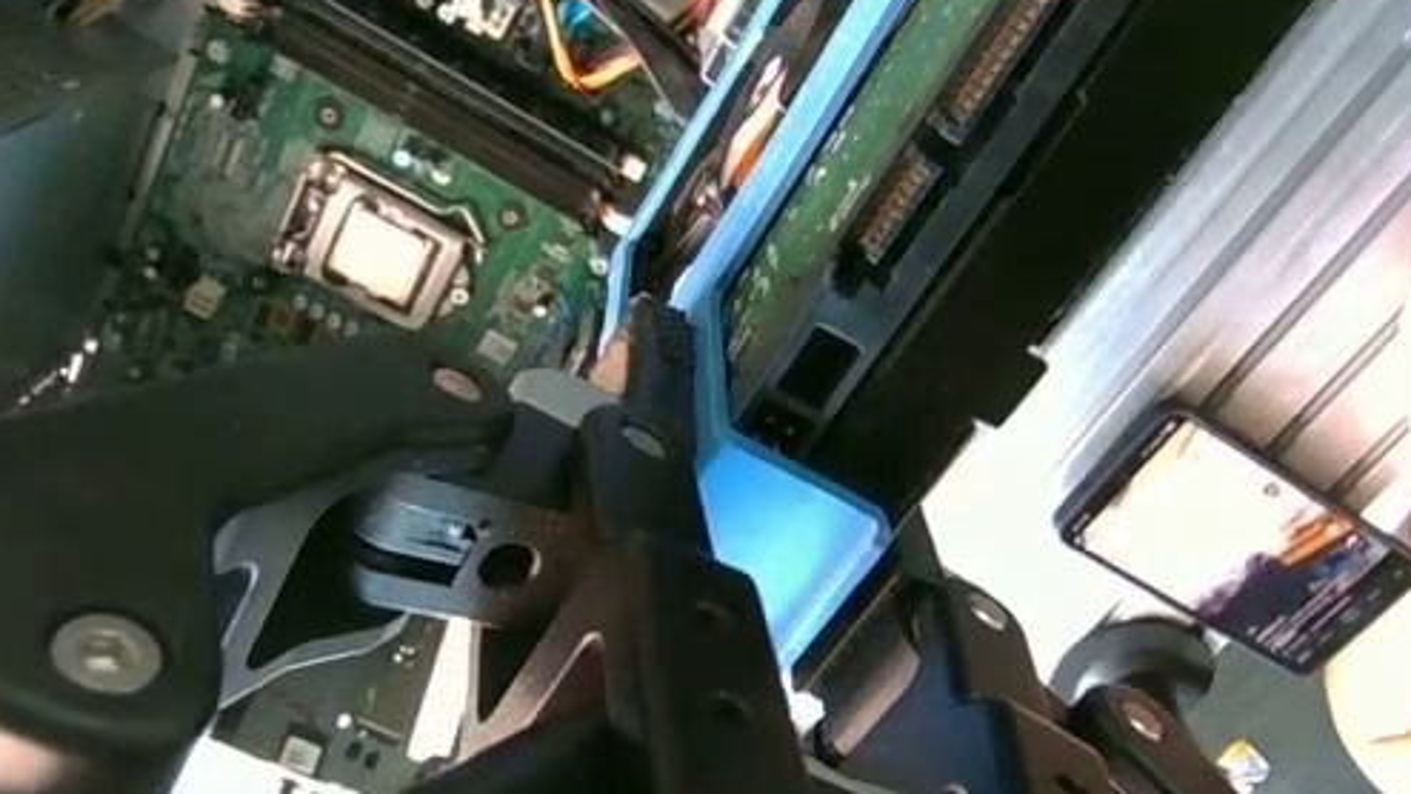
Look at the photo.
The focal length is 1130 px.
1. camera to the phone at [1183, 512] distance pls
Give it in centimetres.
about 49.3 cm
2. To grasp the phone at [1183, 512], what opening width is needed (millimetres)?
about 77 mm
